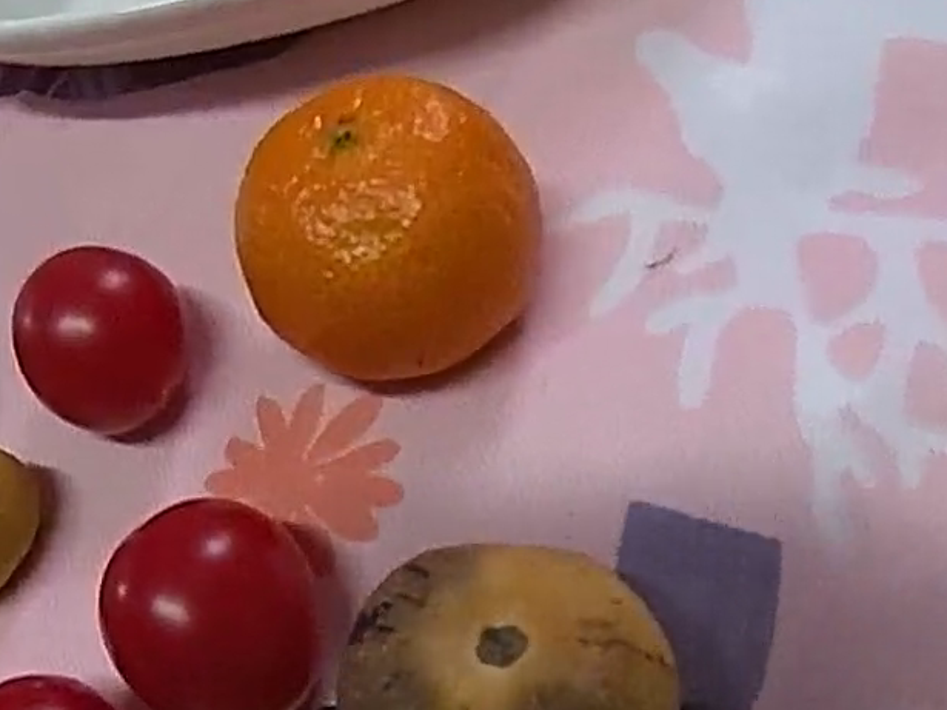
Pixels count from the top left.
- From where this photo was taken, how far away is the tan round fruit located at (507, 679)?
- 102 millimetres
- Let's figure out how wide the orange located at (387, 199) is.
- 45 millimetres
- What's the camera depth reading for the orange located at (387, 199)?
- 123 millimetres
